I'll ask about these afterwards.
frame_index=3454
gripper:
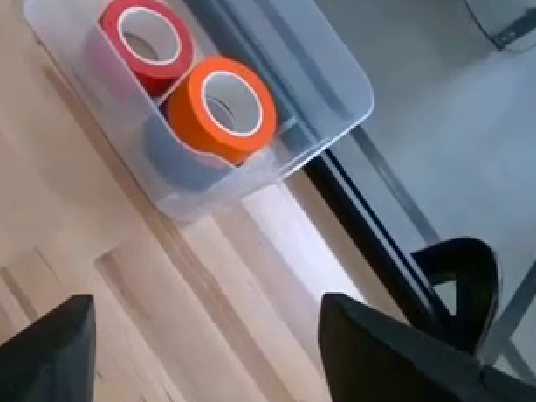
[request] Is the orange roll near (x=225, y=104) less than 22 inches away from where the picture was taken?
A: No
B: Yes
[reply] B
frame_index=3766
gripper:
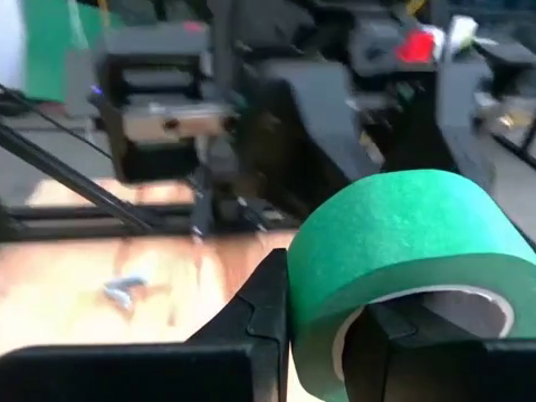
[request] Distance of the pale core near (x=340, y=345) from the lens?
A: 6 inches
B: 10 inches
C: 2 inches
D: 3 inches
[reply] D
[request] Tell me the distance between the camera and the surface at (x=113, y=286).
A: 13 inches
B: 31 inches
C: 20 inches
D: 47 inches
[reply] C
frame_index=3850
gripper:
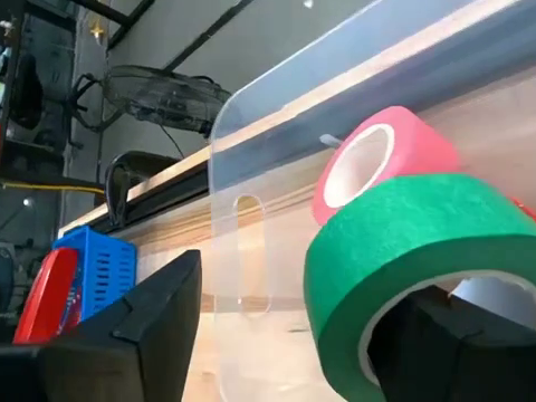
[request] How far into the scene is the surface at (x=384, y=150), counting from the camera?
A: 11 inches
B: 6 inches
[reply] B
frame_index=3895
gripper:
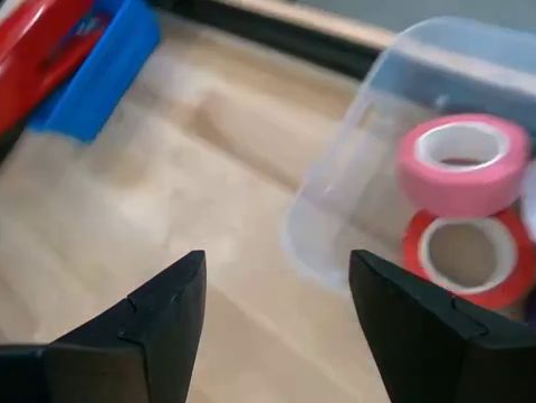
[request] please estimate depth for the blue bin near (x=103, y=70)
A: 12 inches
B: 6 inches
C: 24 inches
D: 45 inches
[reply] A
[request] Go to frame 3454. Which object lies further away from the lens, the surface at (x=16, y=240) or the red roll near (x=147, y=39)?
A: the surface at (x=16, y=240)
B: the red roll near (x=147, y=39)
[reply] B
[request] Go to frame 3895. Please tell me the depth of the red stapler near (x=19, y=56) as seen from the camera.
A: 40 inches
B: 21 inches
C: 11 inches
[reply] C
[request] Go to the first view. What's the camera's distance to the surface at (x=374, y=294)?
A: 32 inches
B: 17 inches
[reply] B
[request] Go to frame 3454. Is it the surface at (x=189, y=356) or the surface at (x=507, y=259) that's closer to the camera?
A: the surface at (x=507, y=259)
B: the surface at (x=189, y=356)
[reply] B
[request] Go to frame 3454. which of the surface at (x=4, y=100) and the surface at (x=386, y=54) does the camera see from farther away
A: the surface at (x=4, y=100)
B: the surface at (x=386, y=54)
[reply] B
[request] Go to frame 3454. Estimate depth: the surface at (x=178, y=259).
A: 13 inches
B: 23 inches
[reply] A
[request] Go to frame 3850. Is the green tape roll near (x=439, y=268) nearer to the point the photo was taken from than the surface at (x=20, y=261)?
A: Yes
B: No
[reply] A
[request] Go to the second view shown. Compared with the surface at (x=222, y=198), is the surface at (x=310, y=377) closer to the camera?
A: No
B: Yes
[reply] B
